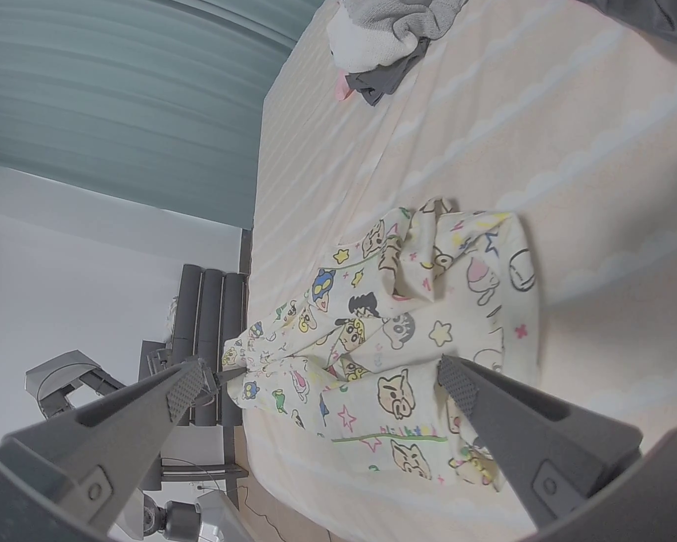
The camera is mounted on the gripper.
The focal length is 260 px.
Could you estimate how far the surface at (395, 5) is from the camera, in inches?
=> 8.6in.
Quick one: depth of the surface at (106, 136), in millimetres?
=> 1148mm.
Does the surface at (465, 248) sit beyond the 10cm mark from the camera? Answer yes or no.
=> Yes.
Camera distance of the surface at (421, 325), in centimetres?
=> 23.5cm.
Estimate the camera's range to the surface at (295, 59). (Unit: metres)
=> 0.793m.
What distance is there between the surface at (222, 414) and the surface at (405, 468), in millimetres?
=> 1822mm.
